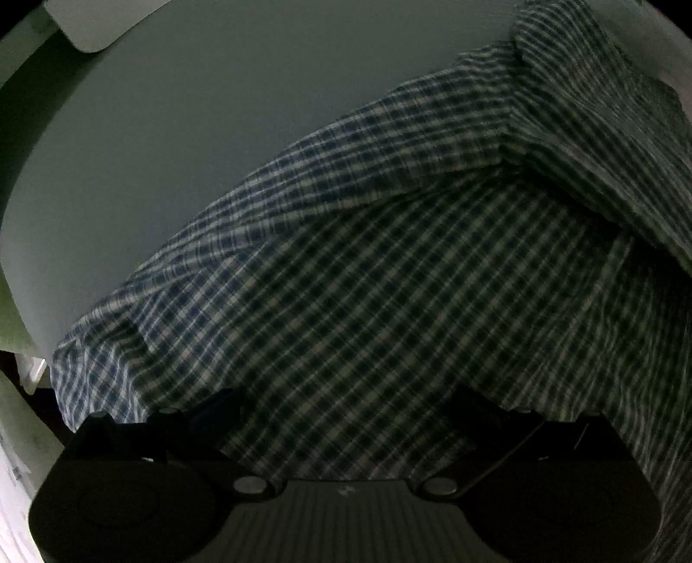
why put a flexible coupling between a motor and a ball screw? It takes up small shaft misalignments so the bearings don't get overloaded.
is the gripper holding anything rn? Nothing gripped, jaws are open
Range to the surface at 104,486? 4.9 cm
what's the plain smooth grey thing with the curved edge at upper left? It looks like a grey tabletop.
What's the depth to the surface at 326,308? 13.9 cm
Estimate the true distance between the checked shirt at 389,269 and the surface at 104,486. 12.9 cm
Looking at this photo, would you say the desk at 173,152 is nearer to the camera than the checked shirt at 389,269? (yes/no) No
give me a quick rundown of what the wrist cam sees A dark checked piece of clothing, probably a shirt, is spread out with some folds on a plain grey surface. The black gripper sits along the bottom edge of the view with its two fingers apart. The lighting is dim, and bits of lighter clutter show at the left edge.
